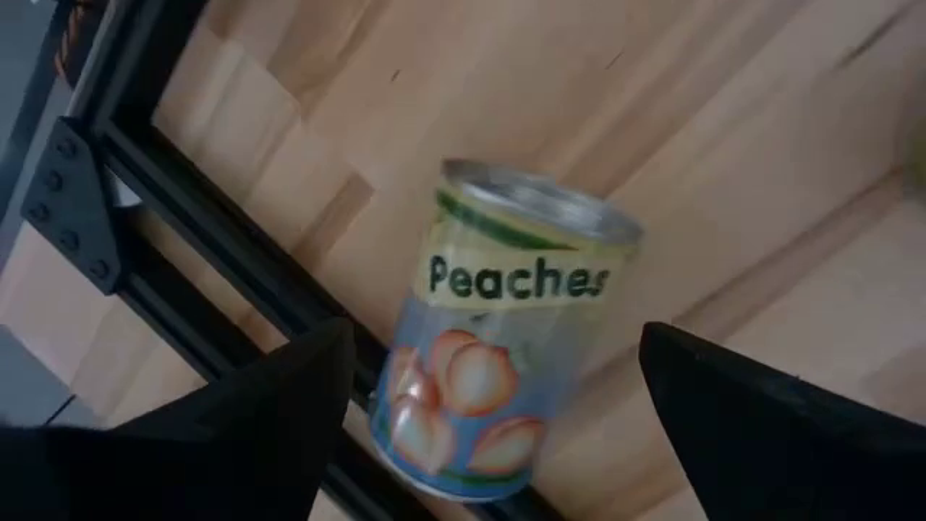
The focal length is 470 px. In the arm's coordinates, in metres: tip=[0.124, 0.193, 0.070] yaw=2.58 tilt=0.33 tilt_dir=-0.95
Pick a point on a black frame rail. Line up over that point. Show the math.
Black frame rail: at (190, 217)
Spot straight below the gripper: (552, 273)
Gap right in the picture ≈ -0.145 m
Gap up in the picture ≈ 0.020 m
Picture right, in the arm's axes = (cos(yaw), sin(yaw)) = (cos(2.58), sin(2.58)) = (-0.846, 0.533)
Picture up, in the arm's axes = (-sin(yaw), cos(yaw)) = (-0.533, -0.846)
Move = gap right × picture right + gap up × picture up = -0.145 × (-0.846, 0.533) + 0.020 × (-0.533, -0.846) = (0.112, -0.094) m
Target = tip + move = (0.124, 0.193) + (0.112, -0.094) = (0.236, 0.099) m
Length of the move = √(0.112² + (-0.094)²) = 0.146 m
Lined up to begin with (within 0.02 m)? 0.146 ≥ 0.02, so no
